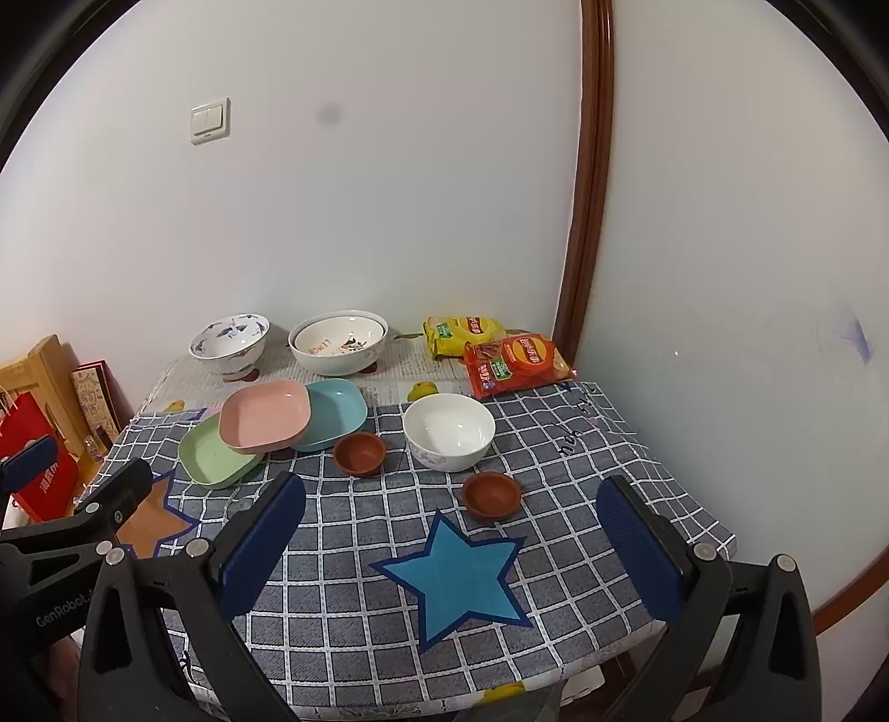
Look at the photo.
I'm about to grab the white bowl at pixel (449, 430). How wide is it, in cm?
approximately 12.0 cm
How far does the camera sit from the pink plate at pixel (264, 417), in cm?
approximately 46.5 cm
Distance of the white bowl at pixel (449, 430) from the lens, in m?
approximately 0.494 m
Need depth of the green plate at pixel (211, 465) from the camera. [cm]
approximately 41.3 cm
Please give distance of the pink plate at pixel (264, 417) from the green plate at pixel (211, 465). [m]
approximately 0.117 m
